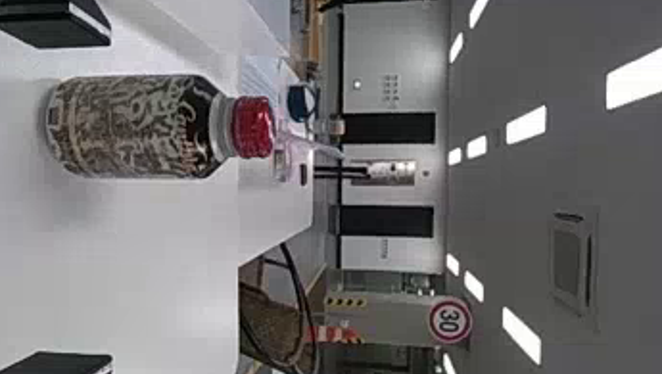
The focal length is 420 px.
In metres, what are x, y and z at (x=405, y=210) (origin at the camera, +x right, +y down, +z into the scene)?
(1.600, 0.502, 9.082)

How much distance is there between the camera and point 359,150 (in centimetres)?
913.0

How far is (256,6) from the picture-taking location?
0.535m

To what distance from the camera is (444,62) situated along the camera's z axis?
352.17 inches

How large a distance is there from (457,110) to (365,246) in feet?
11.205

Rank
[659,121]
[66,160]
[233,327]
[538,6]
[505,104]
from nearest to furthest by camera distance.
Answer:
[66,160] → [233,327] → [659,121] → [538,6] → [505,104]

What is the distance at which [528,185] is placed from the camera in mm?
4715

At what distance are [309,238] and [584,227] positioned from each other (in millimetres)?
4586

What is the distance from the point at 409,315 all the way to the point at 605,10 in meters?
4.476

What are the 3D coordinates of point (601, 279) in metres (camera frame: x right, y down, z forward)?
(2.019, 0.691, 3.168)

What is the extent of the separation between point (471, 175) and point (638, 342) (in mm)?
4653

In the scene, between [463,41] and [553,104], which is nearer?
[553,104]

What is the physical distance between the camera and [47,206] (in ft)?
0.808

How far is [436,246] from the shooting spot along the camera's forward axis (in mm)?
9066

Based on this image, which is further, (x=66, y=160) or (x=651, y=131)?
(x=651, y=131)

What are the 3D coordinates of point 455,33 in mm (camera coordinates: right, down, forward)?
(2492, -3086, 8544)

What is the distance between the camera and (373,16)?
9030 mm

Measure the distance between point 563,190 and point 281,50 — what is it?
4.016m

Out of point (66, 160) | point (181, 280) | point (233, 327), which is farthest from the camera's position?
point (233, 327)

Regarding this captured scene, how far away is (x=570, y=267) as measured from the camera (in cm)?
365.9

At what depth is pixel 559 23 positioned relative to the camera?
4.133 metres

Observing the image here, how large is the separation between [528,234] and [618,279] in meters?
1.672

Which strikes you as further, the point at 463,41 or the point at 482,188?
the point at 463,41
